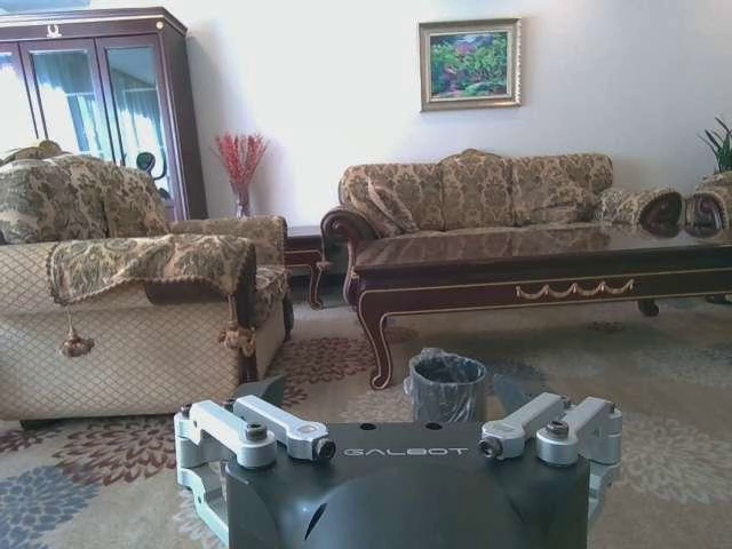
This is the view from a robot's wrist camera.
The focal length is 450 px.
Please tell me the depth of pixel (643,112) as seen from the camera.
Options: 5.85 metres | 9.73 metres | 3.52 metres
-> 3.52 metres
Depth of pixel (631,85) from the viewer?
Options: 3.48 metres | 7.00 metres | 1.73 metres | 14.08 metres
-> 3.48 metres
From where this photo was taken, how far away is pixel (709,522)?
Options: 1.45 metres | 1.01 metres | 0.71 metres | 0.50 metres
-> 1.01 metres
depth check: pixel (265,277) beyond pixel (615,175)?
Options: No | Yes
-> No
